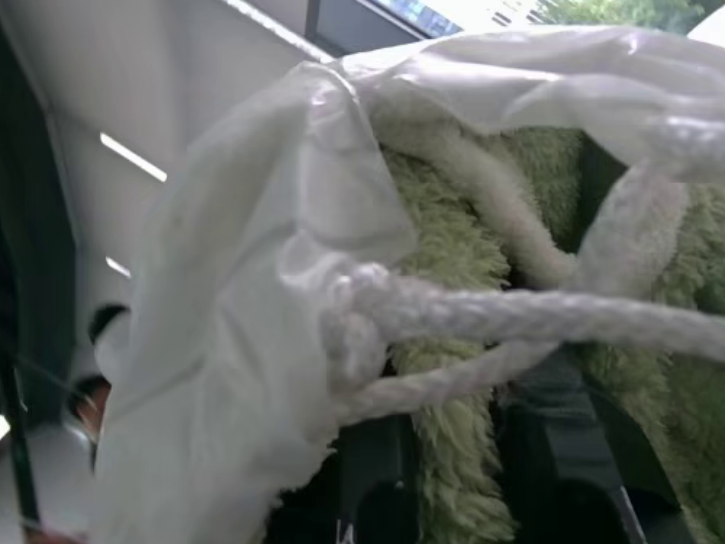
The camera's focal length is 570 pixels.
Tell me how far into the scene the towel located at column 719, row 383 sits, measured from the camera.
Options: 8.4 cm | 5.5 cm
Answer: 8.4 cm
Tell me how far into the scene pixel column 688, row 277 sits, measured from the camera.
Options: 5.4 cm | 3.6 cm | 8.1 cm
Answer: 8.1 cm
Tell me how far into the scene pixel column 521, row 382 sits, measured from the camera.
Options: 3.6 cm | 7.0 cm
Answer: 7.0 cm
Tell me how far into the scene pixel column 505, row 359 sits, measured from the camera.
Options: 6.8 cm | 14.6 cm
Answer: 6.8 cm
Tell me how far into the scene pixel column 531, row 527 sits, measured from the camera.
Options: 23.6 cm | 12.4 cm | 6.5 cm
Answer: 6.5 cm
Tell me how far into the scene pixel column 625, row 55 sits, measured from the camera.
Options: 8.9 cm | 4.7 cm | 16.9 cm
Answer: 8.9 cm
